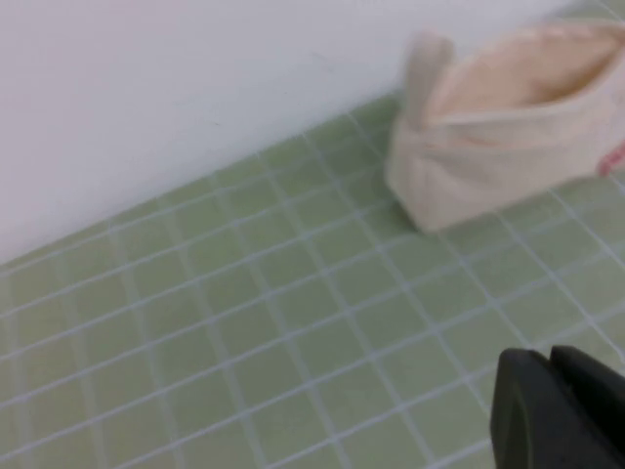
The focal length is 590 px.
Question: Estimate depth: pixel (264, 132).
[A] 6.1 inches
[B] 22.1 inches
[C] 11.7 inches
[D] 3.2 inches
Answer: [B]

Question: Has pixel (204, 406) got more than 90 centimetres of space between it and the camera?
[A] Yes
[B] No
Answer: [B]

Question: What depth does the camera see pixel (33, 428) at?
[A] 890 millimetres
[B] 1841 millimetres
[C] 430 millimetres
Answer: [C]

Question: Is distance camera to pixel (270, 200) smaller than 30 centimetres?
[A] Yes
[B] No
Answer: [B]

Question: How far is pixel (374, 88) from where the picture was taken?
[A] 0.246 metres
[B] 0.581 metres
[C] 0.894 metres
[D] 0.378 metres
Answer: [B]

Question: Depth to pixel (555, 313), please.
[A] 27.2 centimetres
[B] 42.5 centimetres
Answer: [B]

